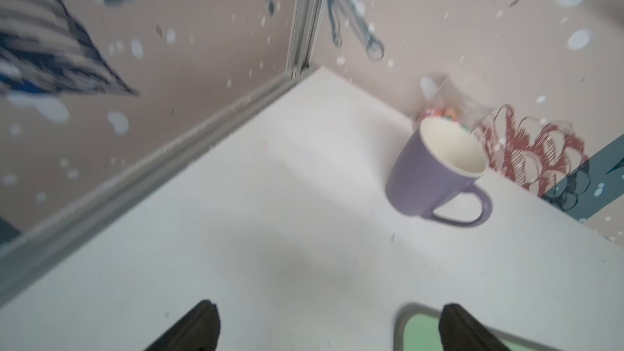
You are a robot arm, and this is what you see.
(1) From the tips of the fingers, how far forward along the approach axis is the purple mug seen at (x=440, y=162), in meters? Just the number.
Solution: 0.153
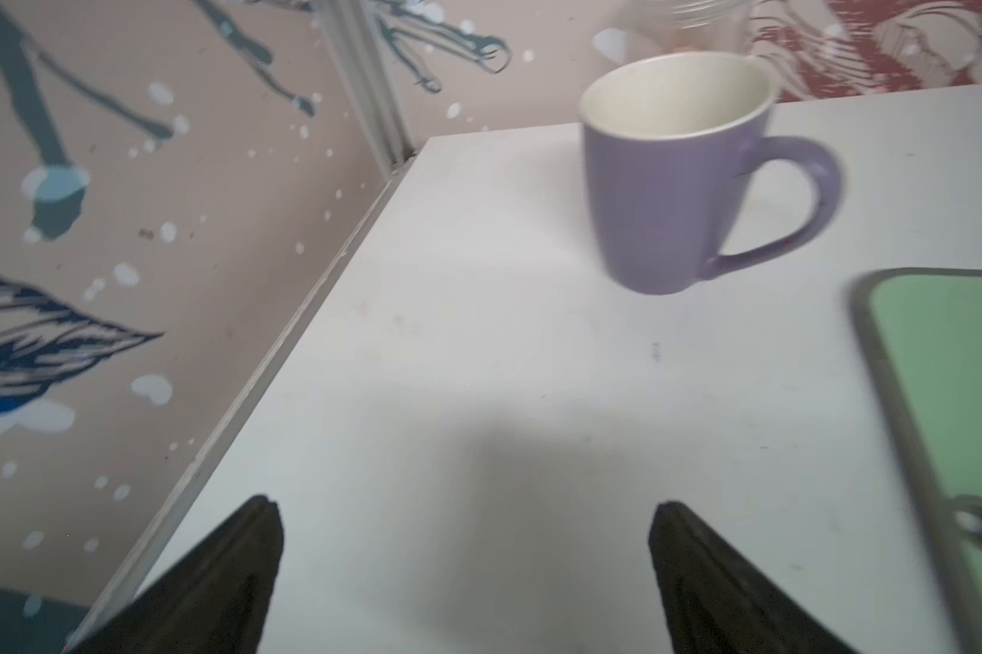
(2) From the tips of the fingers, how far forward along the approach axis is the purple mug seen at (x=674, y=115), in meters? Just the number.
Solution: 0.174
